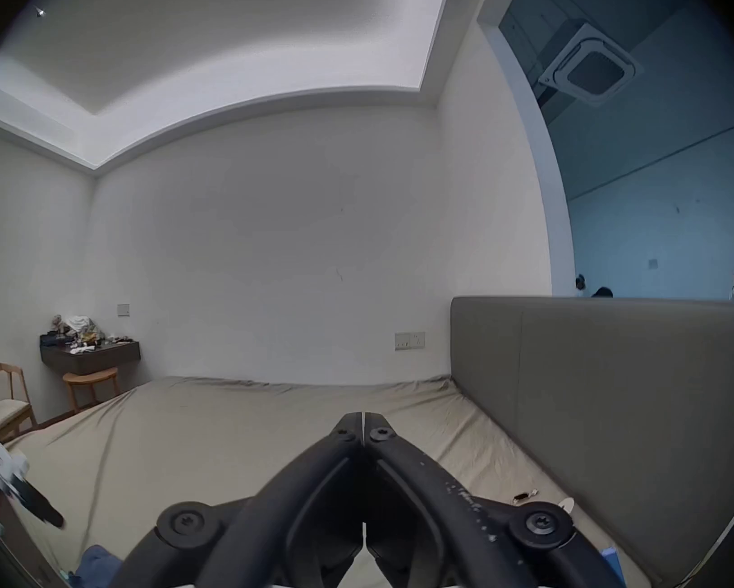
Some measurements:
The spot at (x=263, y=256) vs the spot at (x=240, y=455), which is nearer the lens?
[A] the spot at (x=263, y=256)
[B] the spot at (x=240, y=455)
B
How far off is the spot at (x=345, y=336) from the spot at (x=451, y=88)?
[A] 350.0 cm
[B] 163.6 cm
B
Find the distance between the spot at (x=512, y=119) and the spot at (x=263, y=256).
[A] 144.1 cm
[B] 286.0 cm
A
